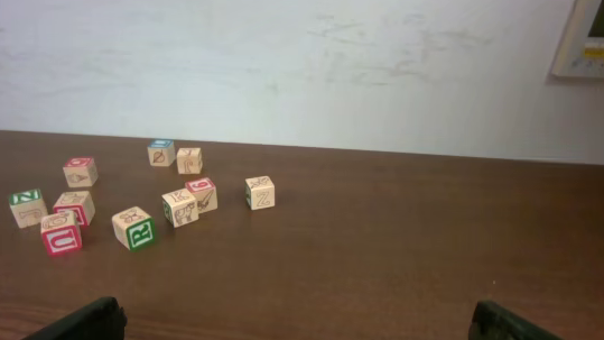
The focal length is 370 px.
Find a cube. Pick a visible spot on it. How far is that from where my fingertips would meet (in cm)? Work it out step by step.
Where the fingertips would meet: at (294, 317), depth ~ 9.5 cm
Cube: at (27, 207), depth ~ 40.9 cm
Forward = object depth - fingertip depth = 40.9 - 9.5 = 31.4 cm
Right of the fingertips ~ -30.3 cm
Down from the fingertips ~ -0.8 cm
Distance = sqrt(forward**2 + right**2 + down**2) = sqrt(31.4**2 + (-30.3)**2 + (-0.8)**2) = 43.6 cm
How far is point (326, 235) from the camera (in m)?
0.420
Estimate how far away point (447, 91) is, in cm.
60.9
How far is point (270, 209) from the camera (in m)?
0.465
